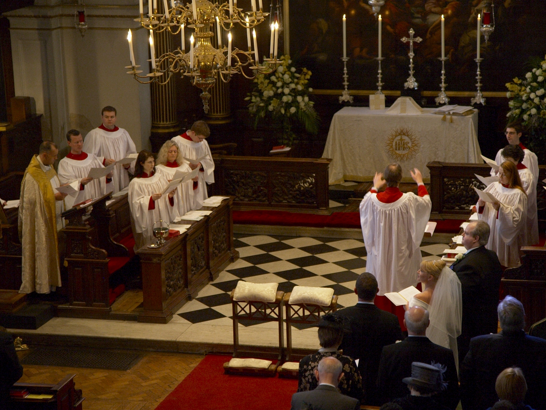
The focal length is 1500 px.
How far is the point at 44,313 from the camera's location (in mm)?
15511

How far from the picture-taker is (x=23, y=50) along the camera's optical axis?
77.0ft

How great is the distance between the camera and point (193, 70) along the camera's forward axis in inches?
561

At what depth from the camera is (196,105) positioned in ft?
87.7

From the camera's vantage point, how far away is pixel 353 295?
16.8m

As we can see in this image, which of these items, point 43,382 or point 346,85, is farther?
point 346,85

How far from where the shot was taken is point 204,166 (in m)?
20.1

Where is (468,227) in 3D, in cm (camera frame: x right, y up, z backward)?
(156, -18, -1194)

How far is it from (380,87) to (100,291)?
10978 mm

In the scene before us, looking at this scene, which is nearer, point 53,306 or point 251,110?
point 53,306

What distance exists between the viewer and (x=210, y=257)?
18035 millimetres

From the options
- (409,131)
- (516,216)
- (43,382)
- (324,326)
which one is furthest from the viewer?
(409,131)

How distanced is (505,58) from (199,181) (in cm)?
782

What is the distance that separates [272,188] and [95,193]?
3444 mm

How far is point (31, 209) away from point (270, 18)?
1145cm

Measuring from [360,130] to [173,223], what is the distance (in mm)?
7720

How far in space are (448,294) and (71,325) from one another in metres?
5.59

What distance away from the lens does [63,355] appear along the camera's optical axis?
14.6 meters

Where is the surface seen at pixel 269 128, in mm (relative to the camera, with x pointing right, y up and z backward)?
(-69, 1368, -26754)

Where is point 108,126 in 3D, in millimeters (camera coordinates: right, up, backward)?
(-2315, 1097, -21043)

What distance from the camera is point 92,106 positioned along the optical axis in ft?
79.1

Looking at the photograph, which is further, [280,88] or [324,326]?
[280,88]

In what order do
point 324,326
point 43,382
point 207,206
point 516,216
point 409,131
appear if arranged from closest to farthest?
point 324,326
point 43,382
point 516,216
point 207,206
point 409,131
